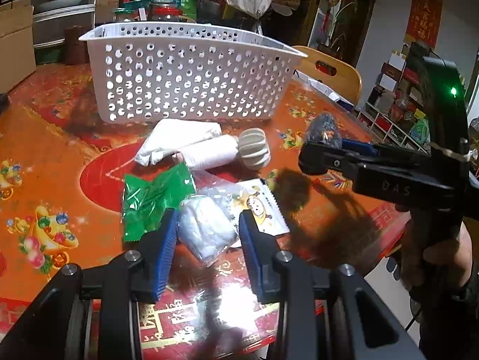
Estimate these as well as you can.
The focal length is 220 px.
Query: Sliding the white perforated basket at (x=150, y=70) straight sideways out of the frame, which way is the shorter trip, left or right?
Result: left
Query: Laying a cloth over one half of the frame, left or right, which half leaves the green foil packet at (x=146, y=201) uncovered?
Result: right
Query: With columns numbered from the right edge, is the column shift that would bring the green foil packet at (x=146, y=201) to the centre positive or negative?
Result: negative
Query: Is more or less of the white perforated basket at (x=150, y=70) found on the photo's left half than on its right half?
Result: more
